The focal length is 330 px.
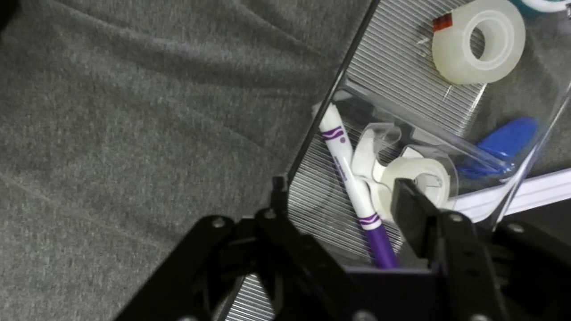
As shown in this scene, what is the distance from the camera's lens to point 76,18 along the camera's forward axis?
198 mm

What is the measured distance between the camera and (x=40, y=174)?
0.697 feet

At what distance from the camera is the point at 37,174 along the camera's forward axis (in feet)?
0.696

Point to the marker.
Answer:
(358, 191)

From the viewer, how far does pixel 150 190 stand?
22.6 centimetres

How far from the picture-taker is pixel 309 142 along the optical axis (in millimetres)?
235

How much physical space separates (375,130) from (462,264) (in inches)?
6.16

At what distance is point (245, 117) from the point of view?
22.8 centimetres

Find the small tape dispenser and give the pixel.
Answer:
(397, 171)

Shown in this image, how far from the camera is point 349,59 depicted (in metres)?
0.230

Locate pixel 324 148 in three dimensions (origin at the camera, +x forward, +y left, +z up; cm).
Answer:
(24.0, -2.8, 1.0)

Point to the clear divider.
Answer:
(423, 126)

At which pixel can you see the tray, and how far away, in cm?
[356, 44], 22.9 cm

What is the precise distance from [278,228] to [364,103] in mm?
149

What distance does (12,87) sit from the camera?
20.0 centimetres

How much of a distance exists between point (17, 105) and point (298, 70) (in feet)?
0.586

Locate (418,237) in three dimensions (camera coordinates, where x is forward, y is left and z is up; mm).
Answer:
(143, -58, -33)

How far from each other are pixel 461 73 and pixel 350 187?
0.110 m

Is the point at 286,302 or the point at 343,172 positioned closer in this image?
the point at 286,302

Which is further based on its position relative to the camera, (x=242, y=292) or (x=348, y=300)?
(x=242, y=292)
